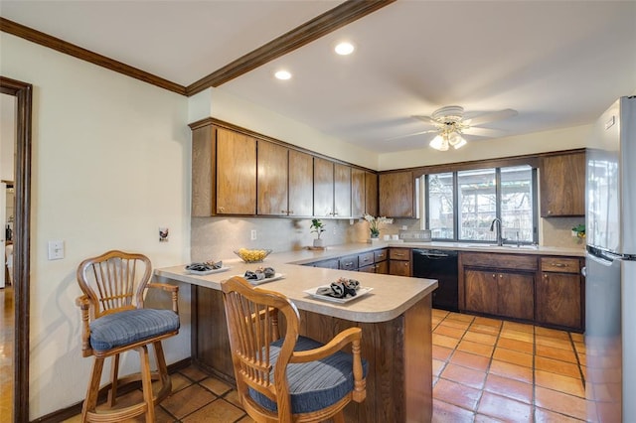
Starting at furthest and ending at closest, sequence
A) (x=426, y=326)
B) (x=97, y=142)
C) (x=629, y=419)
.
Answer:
(x=97, y=142) → (x=426, y=326) → (x=629, y=419)

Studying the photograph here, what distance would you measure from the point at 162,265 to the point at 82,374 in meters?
0.88

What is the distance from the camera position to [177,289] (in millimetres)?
2164

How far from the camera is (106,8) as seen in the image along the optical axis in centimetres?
173

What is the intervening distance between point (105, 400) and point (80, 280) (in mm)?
929

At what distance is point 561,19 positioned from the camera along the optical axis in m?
1.80

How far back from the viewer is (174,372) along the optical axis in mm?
2596

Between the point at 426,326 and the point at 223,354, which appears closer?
the point at 426,326

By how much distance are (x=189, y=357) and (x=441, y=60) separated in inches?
127

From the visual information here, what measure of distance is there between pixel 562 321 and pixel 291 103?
388 cm

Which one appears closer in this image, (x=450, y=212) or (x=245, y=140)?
(x=245, y=140)

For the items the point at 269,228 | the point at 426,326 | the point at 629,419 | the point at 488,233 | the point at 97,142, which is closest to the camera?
the point at 629,419

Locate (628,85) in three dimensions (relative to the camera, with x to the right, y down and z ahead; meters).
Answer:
(2.69, -1.09, 2.64)

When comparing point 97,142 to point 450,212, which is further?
point 450,212

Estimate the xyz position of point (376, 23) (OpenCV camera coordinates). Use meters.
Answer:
(0.35, -1.13, 1.83)

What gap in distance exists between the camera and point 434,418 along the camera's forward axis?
200 centimetres

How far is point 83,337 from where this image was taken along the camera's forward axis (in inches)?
67.4

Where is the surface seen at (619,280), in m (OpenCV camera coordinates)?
(1.32, 0.30, 1.33)

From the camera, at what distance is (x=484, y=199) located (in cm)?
464

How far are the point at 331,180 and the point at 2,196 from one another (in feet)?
20.0

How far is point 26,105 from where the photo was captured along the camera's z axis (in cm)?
191

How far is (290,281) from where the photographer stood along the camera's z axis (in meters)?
2.04

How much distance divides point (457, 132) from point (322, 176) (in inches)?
65.3
